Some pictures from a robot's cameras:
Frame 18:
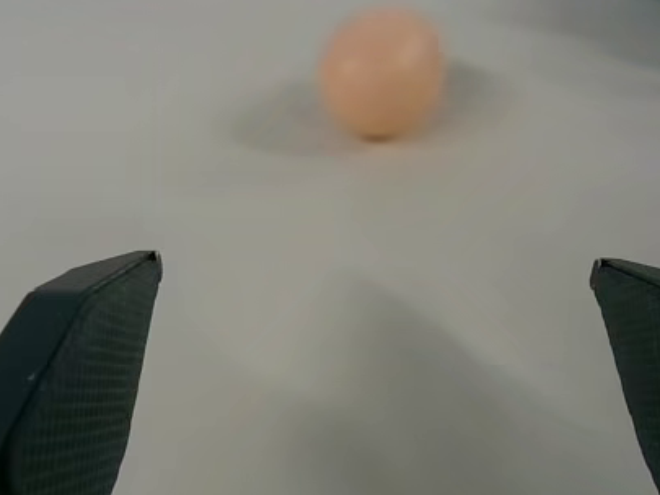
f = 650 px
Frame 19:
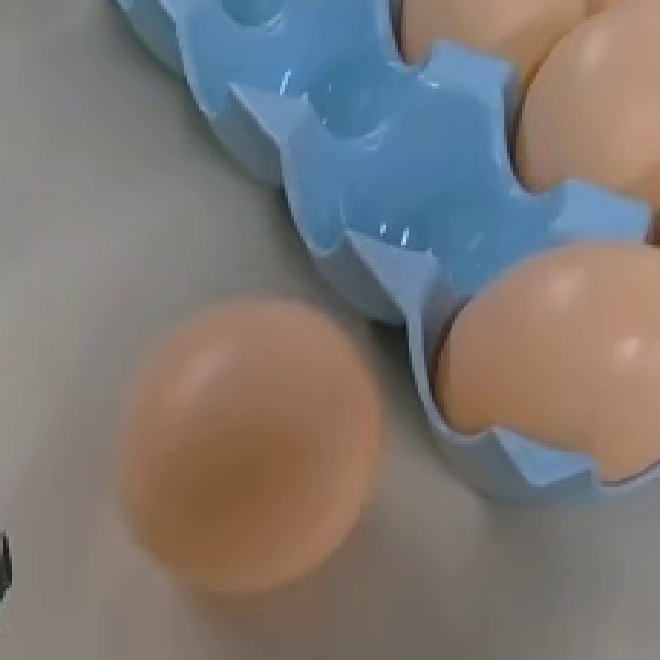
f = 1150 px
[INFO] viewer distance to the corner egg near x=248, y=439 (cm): 16.0
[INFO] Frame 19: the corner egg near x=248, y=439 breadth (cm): 3.9
